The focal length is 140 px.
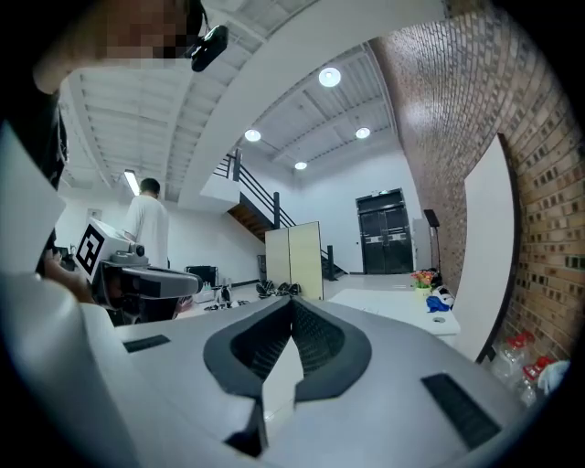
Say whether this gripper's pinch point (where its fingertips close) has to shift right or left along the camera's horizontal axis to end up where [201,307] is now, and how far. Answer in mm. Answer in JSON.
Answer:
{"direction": "left", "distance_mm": 1911}

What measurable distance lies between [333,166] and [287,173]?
8.174ft

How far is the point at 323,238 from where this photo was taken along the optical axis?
21.356 feet

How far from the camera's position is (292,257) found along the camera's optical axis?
345.8 centimetres

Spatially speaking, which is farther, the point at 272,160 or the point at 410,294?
the point at 272,160

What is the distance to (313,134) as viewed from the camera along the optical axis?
4.92m

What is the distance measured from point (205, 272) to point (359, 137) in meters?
6.95

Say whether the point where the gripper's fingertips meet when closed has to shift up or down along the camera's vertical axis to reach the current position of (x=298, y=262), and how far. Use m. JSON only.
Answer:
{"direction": "down", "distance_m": 0.731}

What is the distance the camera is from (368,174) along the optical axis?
5.29 meters

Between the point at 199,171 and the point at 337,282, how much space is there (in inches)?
191.29

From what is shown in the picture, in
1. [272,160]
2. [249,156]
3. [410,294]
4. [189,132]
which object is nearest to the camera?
[410,294]

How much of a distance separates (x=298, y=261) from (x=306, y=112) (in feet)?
17.04

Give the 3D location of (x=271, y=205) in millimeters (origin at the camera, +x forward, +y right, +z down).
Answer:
(4659, -720, -892)

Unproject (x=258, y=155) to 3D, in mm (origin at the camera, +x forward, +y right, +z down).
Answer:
(5891, -1621, -3528)

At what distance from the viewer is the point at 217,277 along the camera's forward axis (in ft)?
12.01

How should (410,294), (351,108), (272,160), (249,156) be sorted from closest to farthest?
(410,294) < (351,108) < (249,156) < (272,160)

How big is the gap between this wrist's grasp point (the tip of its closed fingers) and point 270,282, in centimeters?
372.2

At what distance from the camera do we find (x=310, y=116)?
14.131 ft

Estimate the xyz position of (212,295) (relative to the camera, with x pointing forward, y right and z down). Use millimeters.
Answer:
(2842, -1916, 1543)

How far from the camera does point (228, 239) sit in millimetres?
4513

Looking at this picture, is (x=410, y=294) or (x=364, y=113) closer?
(x=410, y=294)

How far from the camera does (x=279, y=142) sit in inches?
221.20

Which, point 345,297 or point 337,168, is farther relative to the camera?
point 337,168

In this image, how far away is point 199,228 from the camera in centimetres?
380.9

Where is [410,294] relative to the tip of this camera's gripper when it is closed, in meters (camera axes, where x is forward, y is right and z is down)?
(0.677, 0.883, 0.420)

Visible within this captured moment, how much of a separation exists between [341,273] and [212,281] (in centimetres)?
477.5

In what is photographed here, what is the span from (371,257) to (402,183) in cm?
323.4
